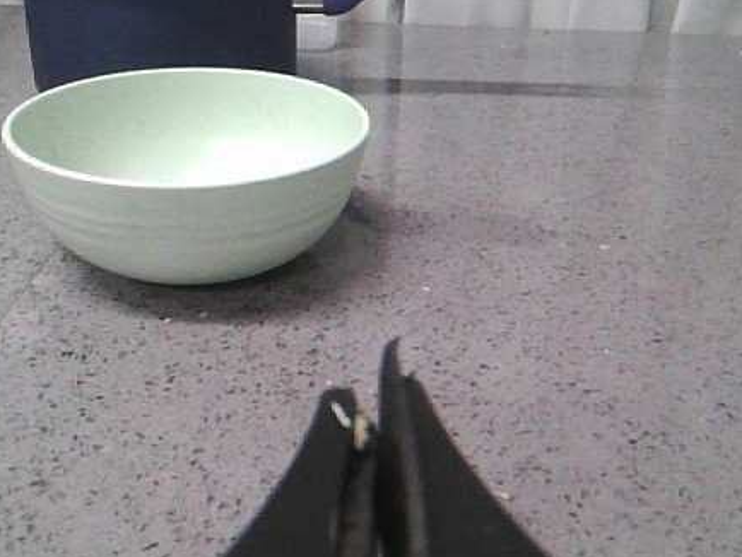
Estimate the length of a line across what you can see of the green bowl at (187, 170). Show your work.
Actual size ≈ 11.7 cm
Opposite edges: (17, 176), (358, 176)
Size in pixels = 358 - 17 = 341 px
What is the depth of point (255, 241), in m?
0.28
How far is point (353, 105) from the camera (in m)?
0.34
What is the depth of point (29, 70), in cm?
56.5
